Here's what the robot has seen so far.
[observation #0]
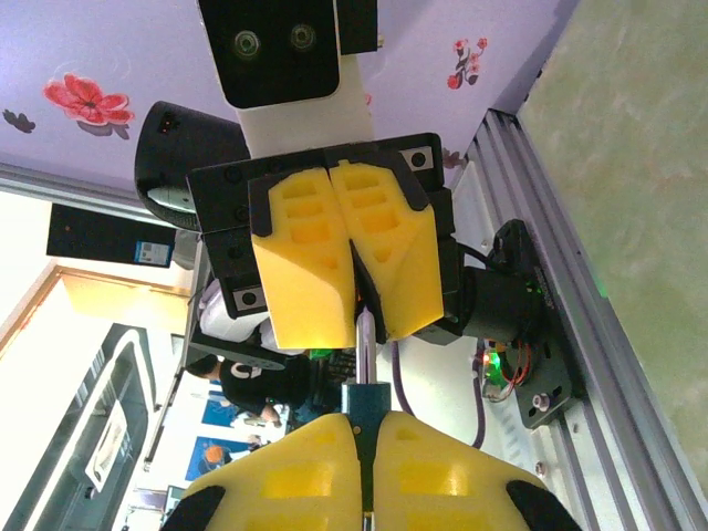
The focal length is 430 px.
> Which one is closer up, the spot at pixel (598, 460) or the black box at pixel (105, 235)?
spot at pixel (598, 460)
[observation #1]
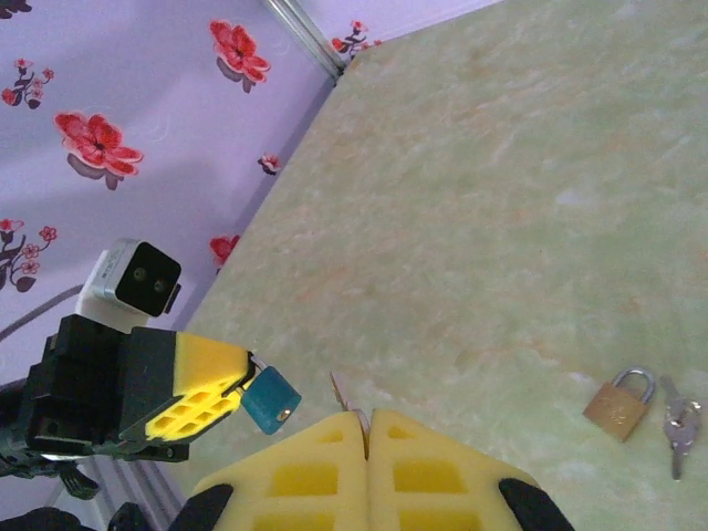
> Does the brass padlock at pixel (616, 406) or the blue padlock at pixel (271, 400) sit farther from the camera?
brass padlock
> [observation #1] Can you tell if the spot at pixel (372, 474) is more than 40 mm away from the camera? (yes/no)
yes
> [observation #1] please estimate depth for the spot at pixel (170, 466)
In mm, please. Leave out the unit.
495
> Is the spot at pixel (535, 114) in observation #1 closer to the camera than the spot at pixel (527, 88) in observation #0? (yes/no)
yes
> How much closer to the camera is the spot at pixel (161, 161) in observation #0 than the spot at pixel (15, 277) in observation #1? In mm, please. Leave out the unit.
355
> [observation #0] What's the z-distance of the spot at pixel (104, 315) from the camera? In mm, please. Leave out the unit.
3514
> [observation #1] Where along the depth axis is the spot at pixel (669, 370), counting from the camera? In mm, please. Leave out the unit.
246
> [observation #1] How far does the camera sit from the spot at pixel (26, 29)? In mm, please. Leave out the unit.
544
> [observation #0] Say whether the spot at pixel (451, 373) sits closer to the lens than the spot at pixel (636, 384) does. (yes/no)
no
